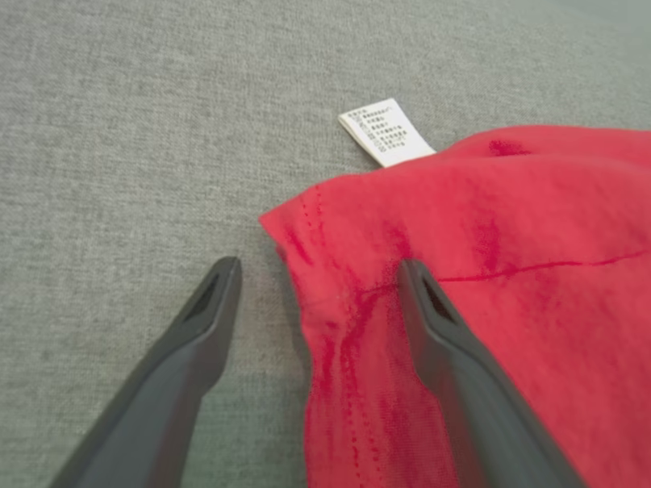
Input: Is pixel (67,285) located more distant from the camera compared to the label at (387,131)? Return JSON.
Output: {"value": false}
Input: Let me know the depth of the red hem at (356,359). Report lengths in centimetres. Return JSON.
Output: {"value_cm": 9.8}
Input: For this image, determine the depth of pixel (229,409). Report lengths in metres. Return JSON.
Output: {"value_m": 0.097}
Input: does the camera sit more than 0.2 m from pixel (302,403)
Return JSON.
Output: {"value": false}
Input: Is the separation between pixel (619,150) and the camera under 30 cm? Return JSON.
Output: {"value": true}
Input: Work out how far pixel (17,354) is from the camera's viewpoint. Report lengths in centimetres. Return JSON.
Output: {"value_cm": 8.8}
